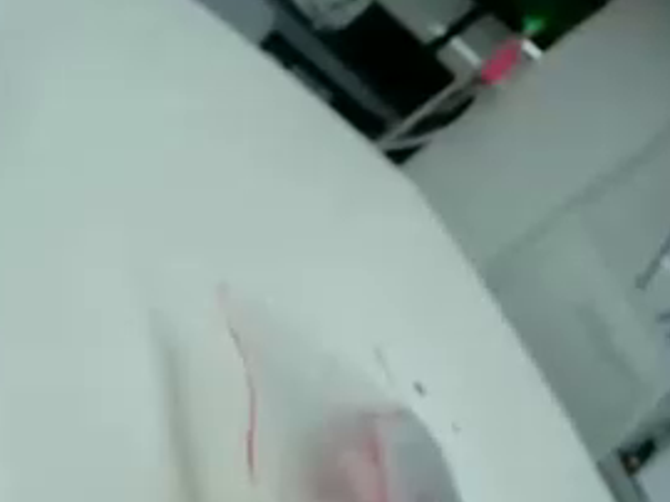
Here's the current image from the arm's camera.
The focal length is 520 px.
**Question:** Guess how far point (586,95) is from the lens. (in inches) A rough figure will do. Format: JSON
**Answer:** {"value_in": 94}

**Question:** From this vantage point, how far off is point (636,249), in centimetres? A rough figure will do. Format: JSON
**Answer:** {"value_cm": 227}

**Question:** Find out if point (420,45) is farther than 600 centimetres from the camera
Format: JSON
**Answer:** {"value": false}

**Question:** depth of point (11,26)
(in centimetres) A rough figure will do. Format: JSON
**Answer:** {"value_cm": 18}

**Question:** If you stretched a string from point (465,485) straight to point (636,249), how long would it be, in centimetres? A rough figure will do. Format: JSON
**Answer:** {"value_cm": 245}

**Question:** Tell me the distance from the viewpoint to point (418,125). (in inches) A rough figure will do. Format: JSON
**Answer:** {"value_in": 105}

